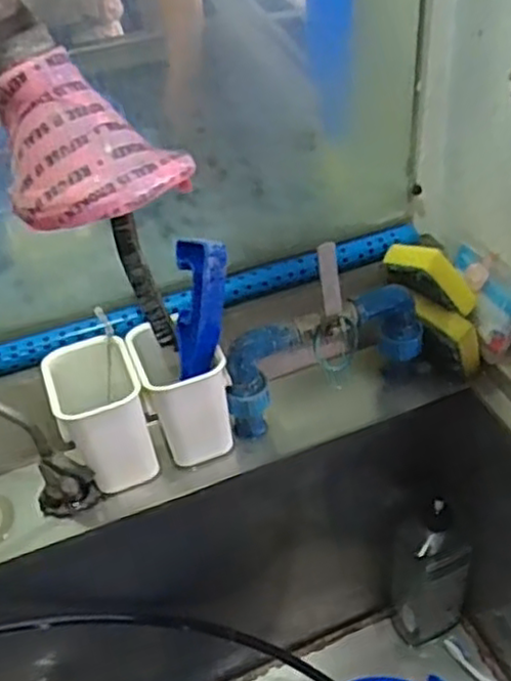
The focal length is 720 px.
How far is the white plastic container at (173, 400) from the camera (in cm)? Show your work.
Endpoints: (147, 323), (201, 465)
Actual size ≈ 13.8 cm
Apparent size = √((201 − 147)² + (465 − 323)²) = 152 px
Distance = focal length × actual size ÷ apparent size = 720 × 13.8 ÷ 152 = 65.4 cm
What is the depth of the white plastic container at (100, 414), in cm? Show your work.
Endpoints: (77, 342), (126, 490)
Actual size ≈ 13.6 cm
Apparent size = √((126 − 77)² + (490 − 342)²) = 156 px
Distance = focal length × actual size ÷ apparent size = 720 × 13.6 ÷ 156 = 62.8 cm
